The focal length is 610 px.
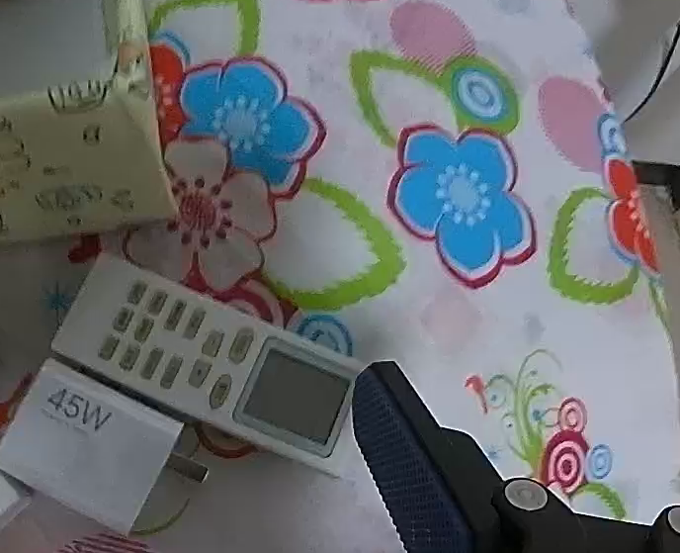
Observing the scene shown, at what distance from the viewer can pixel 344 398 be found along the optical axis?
0.759 feet

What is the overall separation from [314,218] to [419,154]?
6.7 centimetres

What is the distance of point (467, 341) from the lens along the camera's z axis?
0.894ft

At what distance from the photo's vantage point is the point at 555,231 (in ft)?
1.001

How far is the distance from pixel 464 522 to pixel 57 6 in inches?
11.87

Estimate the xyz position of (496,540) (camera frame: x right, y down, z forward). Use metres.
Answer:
(0.025, 0.038, 0.081)

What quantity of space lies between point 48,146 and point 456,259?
18.8 centimetres

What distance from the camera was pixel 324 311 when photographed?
0.854ft

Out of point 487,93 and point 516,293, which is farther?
point 487,93

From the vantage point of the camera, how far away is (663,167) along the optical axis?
4.229 ft

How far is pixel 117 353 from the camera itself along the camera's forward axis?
21.4cm

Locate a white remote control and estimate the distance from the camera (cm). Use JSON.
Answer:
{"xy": [216, 376], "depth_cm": 22.1}

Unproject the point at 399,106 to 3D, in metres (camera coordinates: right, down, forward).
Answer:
(0.033, -0.086, 0.306)

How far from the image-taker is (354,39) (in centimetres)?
31.5

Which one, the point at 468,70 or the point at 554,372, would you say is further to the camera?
the point at 468,70

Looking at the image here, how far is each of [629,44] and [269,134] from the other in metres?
0.775

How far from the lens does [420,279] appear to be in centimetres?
27.6

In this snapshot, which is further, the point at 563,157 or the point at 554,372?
the point at 563,157
